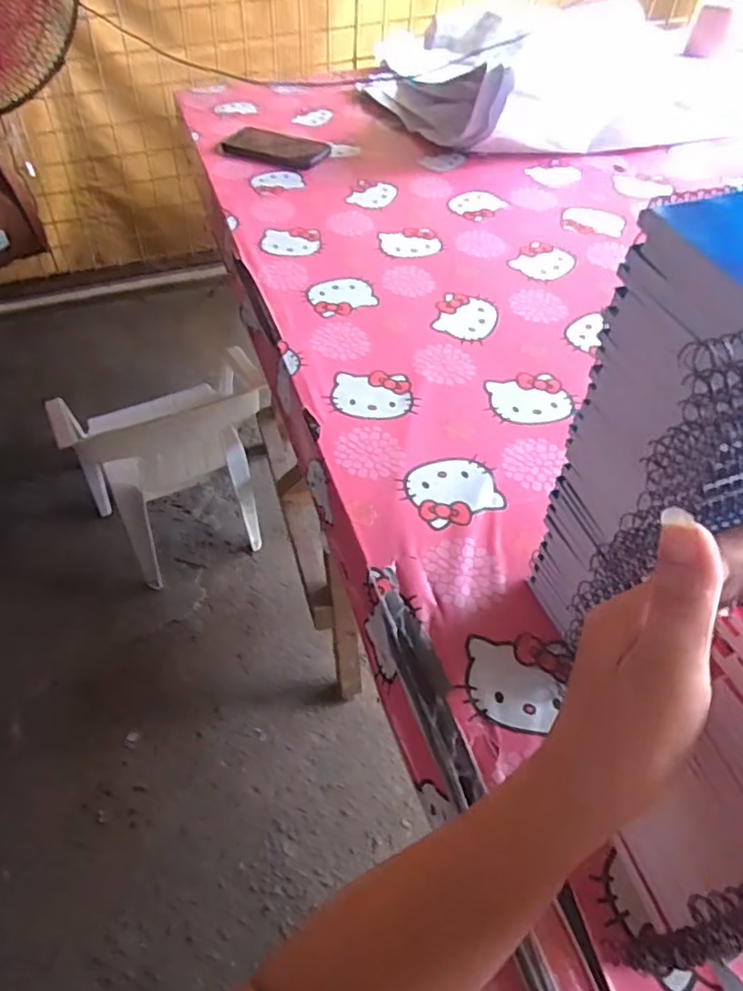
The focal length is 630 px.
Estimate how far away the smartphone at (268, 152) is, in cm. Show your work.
Edges: (224, 138), (323, 159)
Physical span parallel to the image plane ≈ 15.7 cm
Apparent span = √((323 − 224)² + (159 − 138)²) = 101 px
Depth = focal length × physical span ÷ apparent span = 630 × 15.7 ÷ 101 = 97.9 cm
